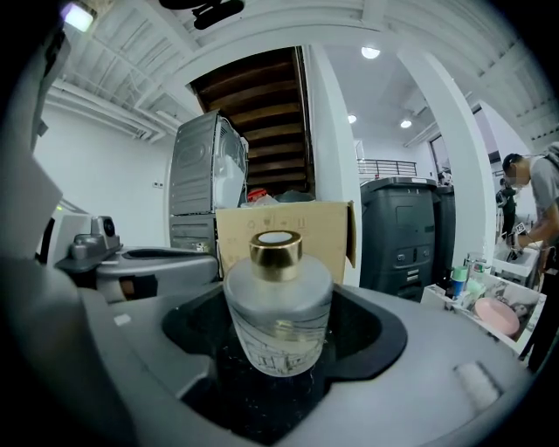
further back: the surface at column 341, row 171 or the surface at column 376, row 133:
surface at column 376, row 133
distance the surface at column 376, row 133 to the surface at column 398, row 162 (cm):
191.9
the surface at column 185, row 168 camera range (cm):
85.1
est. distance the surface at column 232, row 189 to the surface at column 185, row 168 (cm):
41.3
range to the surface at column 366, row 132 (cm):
419.7
